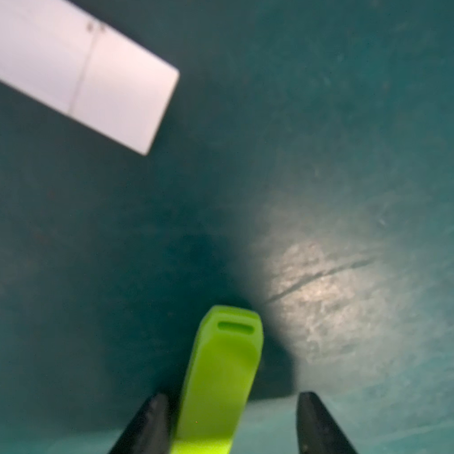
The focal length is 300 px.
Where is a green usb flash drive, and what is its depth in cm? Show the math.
Location: (230, 338)
Edges: (183, 385), (246, 401)
Apparent size = sqrt((246 - 183)^2 + (401 - 385)^2) = 65 px
True size ≈ 1.8 cm
Distance from the camera = focal length * true size / apparent size = 300 * 1.8 / 65 = 8.3 cm
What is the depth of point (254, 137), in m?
0.07
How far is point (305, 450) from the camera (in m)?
0.08
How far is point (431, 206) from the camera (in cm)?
8.7
